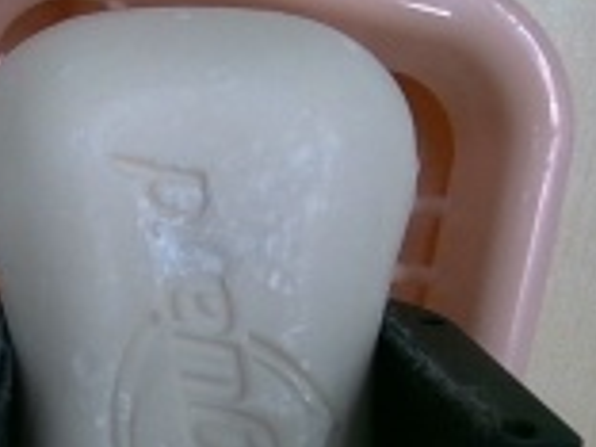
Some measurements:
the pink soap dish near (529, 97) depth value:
11 cm.
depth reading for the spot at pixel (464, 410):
8 cm.
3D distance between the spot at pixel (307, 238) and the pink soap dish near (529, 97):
5 cm.
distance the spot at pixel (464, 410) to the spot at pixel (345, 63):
3 cm.
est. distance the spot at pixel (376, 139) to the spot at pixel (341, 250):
1 cm.
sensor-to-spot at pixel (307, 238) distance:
8 cm.
